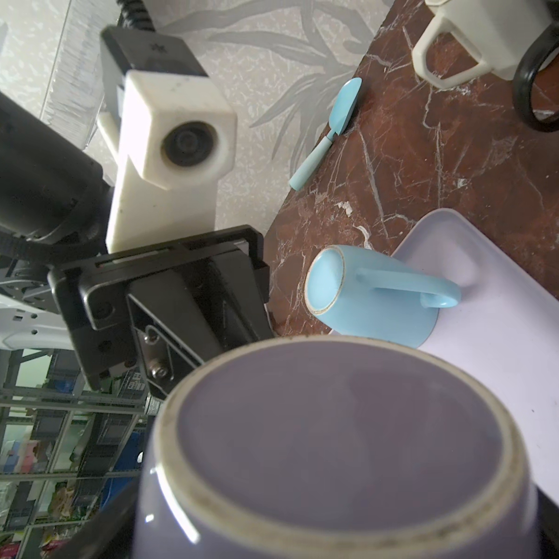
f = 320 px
Scanning the image from right to left, is the light-blue mug seen at (371, 297) passed before the white mug seen at (494, 28)? -> No
After trading the spots of the white mug seen at (494, 28) and the light-blue mug seen at (371, 297), which way would the light-blue mug seen at (371, 297) have moved in the picture, right or left? -> Right
Turn the image a quarter turn counterclockwise. Which of the light-blue mug seen at (371, 297) or the white mug seen at (494, 28) would then be further right? -> The light-blue mug
Plotting raw top-origin pixel (x, y) centers on a standard y-up chart, which point sits nearer the chart's bottom, the light-blue mug seen at (371, 297) or the white mug seen at (494, 28)? -> The white mug
